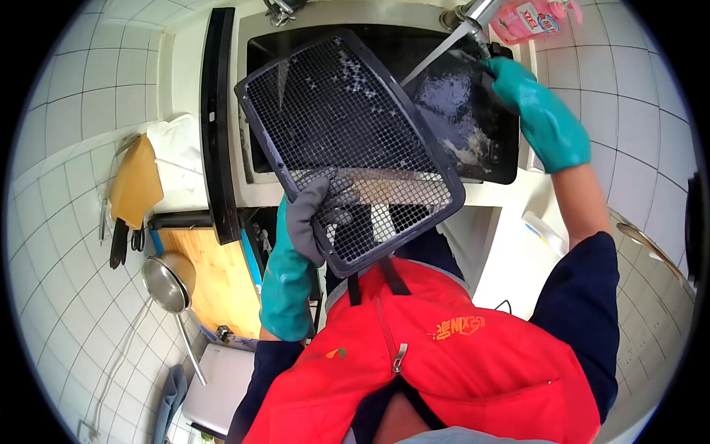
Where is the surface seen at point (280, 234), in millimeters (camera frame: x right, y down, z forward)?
(-119, 8, 348)

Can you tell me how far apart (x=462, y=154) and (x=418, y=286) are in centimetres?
29.2

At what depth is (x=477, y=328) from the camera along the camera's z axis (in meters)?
0.20

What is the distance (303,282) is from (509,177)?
1.511 feet

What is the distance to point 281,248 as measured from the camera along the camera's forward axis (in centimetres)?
34.7

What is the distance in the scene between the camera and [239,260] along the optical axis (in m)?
0.54

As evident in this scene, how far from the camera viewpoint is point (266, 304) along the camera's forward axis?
360mm

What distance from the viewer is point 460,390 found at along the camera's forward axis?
0.15 m

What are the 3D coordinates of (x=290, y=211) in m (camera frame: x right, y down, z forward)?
(-0.100, -0.027, 0.338)

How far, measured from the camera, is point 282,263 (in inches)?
13.93

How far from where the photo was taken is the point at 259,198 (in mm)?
523

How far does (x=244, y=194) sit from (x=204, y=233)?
157 millimetres

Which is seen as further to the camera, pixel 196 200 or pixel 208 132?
pixel 196 200

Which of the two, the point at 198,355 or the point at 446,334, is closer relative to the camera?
the point at 446,334

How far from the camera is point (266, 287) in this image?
364 millimetres

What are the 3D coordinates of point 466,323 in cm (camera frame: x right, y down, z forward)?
(12.1, 10.2, 21.3)

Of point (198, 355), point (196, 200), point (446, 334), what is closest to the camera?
point (446, 334)

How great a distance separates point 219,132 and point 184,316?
29.25 inches

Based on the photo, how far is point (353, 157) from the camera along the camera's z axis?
0.36 m

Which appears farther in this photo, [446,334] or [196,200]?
[196,200]

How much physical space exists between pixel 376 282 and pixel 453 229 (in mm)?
620

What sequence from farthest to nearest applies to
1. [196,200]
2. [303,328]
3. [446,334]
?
[196,200] → [303,328] → [446,334]

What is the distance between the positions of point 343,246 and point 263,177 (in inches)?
13.55
